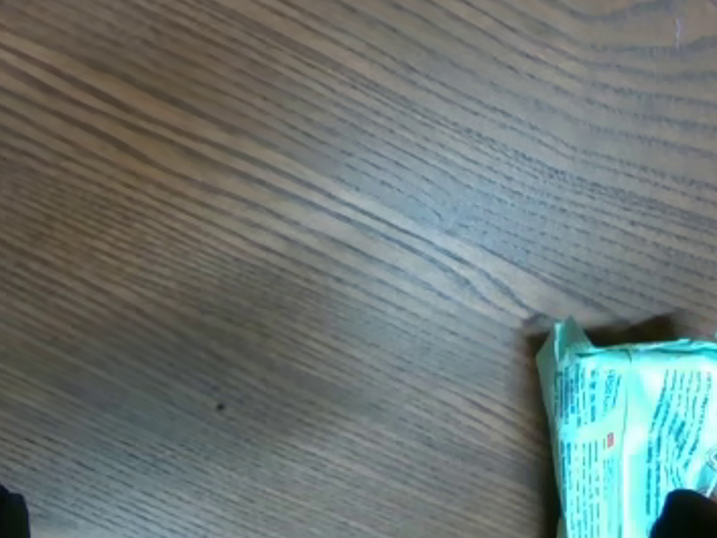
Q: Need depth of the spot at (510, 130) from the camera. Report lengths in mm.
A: 257 mm from the camera.
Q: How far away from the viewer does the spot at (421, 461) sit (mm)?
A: Estimated at 264 mm.
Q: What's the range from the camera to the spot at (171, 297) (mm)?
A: 246 mm from the camera.
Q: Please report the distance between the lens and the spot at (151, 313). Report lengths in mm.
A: About 246 mm from the camera.
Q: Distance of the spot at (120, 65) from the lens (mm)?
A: About 236 mm from the camera.
